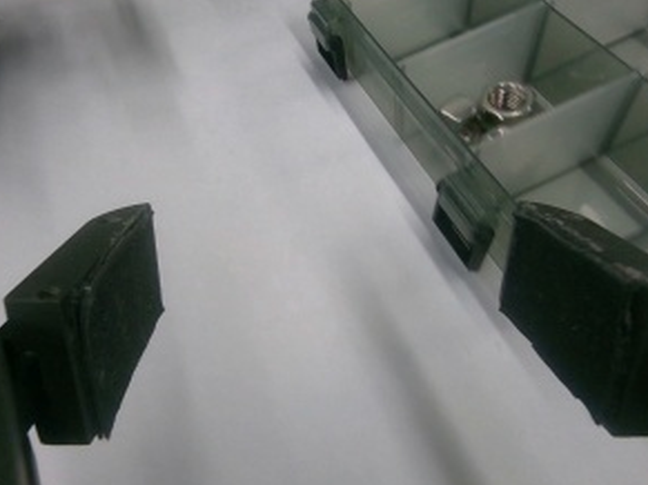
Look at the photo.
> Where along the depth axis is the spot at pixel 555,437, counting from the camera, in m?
0.149
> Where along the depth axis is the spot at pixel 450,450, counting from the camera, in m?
0.151
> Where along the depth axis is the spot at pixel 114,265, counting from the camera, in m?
0.078
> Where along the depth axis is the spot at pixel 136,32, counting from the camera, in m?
0.293
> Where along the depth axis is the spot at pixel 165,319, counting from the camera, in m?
0.189
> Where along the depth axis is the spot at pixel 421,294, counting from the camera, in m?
0.179
